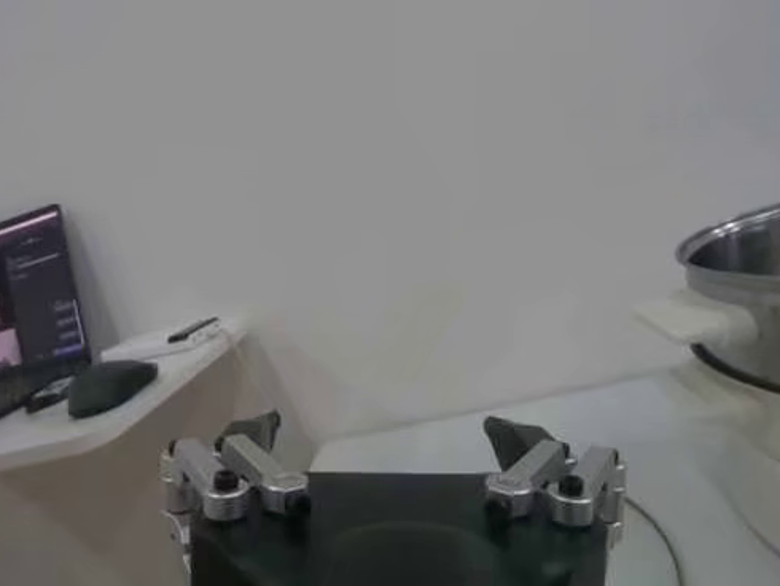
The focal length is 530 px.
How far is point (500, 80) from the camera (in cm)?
64.1
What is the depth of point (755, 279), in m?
0.302
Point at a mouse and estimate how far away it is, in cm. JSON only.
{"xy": [112, 381], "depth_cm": 49.8}
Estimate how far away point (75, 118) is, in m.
0.761
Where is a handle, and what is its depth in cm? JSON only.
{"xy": [691, 317], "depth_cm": 34.0}
